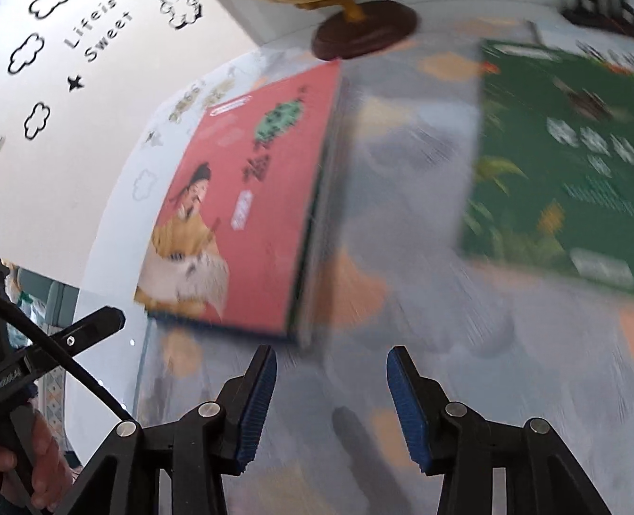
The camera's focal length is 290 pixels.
Is the distance from the camera to pixel 519,259 greater than the distance to pixel 184,364? nope
how about pixel 304,168, is it farther than 10 cm from the camera yep
Relative to the camera, is pixel 241,374 farther off than pixel 485,178? yep
What's farther from the viewpoint: pixel 161,203 or pixel 553,252? pixel 161,203
Between pixel 553,252 and pixel 519,259, how far is it (centimetres)? 2.0
